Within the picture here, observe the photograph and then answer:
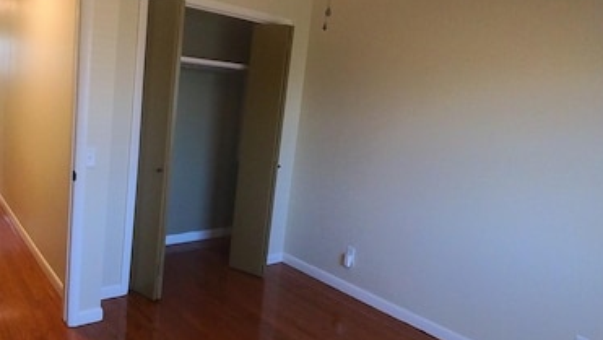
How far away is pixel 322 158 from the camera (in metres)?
4.02

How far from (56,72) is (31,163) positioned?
1.04 meters

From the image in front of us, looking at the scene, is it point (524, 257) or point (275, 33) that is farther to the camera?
point (275, 33)

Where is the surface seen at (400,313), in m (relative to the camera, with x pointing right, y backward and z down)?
(0.68, -3.58, 1.02)

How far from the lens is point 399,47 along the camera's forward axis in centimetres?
353

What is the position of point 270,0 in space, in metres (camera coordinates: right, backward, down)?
(-0.25, -3.73, -1.30)

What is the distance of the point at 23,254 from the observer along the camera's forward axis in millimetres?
3702

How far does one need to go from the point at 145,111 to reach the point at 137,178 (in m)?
0.47

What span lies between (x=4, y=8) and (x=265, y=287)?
3.91 meters

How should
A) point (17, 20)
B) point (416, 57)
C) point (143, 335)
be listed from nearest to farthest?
point (143, 335)
point (416, 57)
point (17, 20)

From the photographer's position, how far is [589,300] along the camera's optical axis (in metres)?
2.87

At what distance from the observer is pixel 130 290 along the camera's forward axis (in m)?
3.34

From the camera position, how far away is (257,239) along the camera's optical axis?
395 cm

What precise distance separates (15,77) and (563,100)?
435 cm

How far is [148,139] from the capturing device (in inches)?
125

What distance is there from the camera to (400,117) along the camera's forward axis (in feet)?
11.6

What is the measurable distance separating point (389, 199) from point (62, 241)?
231 cm

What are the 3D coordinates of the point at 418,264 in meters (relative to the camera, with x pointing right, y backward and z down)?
(0.78, -3.50, 0.65)

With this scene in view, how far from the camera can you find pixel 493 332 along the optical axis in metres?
3.20

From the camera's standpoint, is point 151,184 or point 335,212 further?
point 335,212

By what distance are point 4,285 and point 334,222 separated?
250cm

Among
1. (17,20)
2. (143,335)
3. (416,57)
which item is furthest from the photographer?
(17,20)
